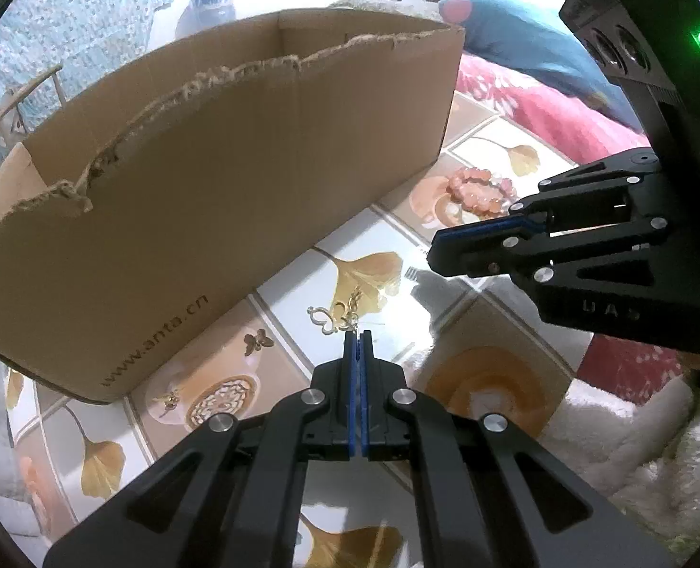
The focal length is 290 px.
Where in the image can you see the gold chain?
(336, 315)

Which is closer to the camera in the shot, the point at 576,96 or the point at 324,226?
the point at 324,226

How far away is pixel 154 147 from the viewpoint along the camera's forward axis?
6.4 cm

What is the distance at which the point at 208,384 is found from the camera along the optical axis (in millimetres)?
126

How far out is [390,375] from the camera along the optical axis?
0.310 ft

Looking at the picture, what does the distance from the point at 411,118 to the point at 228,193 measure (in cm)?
11.7

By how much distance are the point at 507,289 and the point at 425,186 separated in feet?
0.314

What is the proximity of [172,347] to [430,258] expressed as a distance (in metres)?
0.140

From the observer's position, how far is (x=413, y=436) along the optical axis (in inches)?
2.63

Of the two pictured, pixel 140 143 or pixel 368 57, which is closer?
pixel 140 143

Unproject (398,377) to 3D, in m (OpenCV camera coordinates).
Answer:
(0.016, 0.032, 0.093)

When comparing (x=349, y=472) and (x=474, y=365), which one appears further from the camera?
(x=474, y=365)

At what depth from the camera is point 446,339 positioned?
0.452 feet

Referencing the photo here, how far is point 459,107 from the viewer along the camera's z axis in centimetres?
25.0

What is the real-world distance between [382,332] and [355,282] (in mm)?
31

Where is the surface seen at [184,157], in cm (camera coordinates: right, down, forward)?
(-5.2, -3.9, 7.4)

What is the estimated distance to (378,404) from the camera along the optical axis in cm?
8.1

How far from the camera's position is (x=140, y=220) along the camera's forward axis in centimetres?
7.5
